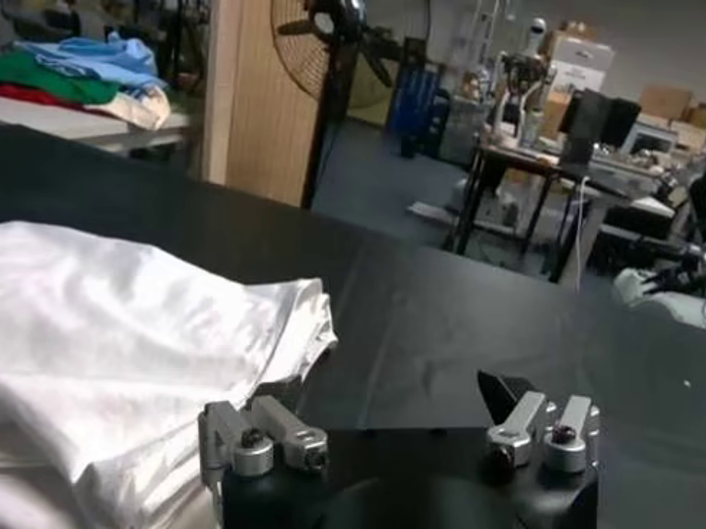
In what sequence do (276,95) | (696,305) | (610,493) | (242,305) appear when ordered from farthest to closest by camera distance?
(696,305)
(276,95)
(242,305)
(610,493)

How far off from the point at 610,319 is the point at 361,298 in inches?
12.17

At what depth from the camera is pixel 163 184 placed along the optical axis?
2.109 feet

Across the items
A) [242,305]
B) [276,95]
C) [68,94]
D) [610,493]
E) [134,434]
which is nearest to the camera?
[134,434]

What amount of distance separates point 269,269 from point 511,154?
6.065 feet

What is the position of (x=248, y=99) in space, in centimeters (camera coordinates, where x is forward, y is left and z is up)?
(194.7, 42.4, 66.7)

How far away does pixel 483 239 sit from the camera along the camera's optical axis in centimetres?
341.4

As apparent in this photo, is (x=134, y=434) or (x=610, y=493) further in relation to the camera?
(x=610, y=493)

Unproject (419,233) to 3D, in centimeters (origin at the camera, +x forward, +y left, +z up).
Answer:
(325.5, -45.7, 21.1)

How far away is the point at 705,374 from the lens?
1.560ft

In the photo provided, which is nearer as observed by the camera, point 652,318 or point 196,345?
point 196,345

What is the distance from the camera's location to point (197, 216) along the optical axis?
0.571 metres

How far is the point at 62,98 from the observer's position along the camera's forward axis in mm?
911

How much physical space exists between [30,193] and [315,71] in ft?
4.381

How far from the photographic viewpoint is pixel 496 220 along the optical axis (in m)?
3.735

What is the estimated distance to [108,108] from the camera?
930 mm

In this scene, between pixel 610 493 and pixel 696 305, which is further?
pixel 696 305

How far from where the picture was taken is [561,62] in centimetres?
605.9

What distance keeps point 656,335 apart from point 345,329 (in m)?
0.385

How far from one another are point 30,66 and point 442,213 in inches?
124.52

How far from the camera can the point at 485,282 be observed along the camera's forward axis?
57.5cm

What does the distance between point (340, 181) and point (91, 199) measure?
3497 millimetres

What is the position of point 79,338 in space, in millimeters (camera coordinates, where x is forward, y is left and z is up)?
(307, 175, -48)
